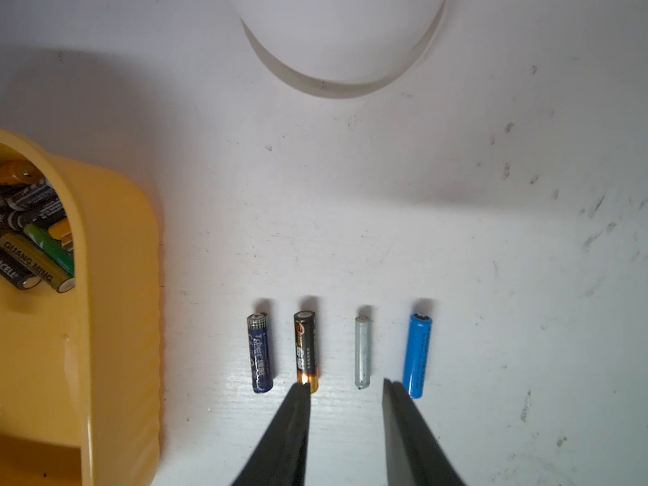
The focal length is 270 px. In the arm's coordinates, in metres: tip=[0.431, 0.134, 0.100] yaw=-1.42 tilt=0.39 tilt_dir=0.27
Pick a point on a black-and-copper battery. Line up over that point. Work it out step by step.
Black-and-copper battery: pixel (303, 318)
Spot straight below the gripper: (350, 311)
Gap right in the picture ≈ -0.030 m
Gap up in the picture ≈ -0.002 m
Picture right, in the arm's axes = (cos(yaw), sin(yaw)) = (cos(-1.42), sin(-1.42)) = (0.150, -0.989)
Picture up, in the arm's axes = (-sin(yaw), cos(yaw)) = (0.989, 0.150)
Move = gap right × picture right + gap up × picture up = -0.030 × (0.150, -0.989) + (-0.002) × (0.989, 0.150) = (-0.006, 0.029) m
New position = tip + move = (0.431, 0.134) + (-0.006, 0.029) = (0.425, 0.163) m
Distance to move = √((-0.006)² + 0.029²) = 0.030 m
Lined up already (within 0.02 m)? 0.030 ≥ 0.02, so no
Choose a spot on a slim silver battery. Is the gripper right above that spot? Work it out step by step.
Slim silver battery: pixel (363, 321)
Spot straight below the gripper: (350, 311)
Gap right in the picture ≈ 0.008 m
Gap up in the picture ≈ -0.004 m
Picture right, in the arm's axes = (cos(yaw), sin(yaw)) = (cos(-1.42), sin(-1.42)) = (0.150, -0.989)
Picture up, in the arm's axes = (-sin(yaw), cos(yaw)) = (0.989, 0.150)
Move = gap right × picture right + gap up × picture up = 0.008 × (0.150, -0.989) + (-0.004) × (0.989, 0.150) = (-0.003, -0.009) m
New position = tip + move = (0.431, 0.134) + (-0.003, -0.009) = (0.428, 0.125) m
Distance to move = √((-0.003)² + (-0.009)²) = 0.009 m
Lined up (within 0.02 m)? 0.009 < 0.02, so yes
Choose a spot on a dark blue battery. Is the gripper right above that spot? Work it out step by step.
Dark blue battery: pixel (258, 319)
Spot straight below the gripper: (350, 311)
Gap right in the picture ≈ -0.060 m
Gap up in the picture ≈ -0.003 m
Picture right, in the arm's axes = (cos(yaw), sin(yaw)) = (cos(-1.42), sin(-1.42)) = (0.150, -0.989)
Picture up, in the arm's axes = (-sin(yaw), cos(yaw)) = (0.989, 0.150)
Move = gap right × picture right + gap up × picture up = -0.060 × (0.150, -0.989) + (-0.003) × (0.989, 0.150) = (-0.012, 0.059) m
New position = tip + move = (0.431, 0.134) + (-0.012, 0.059) = (0.419, 0.193) m
Distance to move = √((-0.012)² + 0.059²) = 0.060 m
Lined up (within 0.02 m)? 0.060 ≥ 0.02, so no
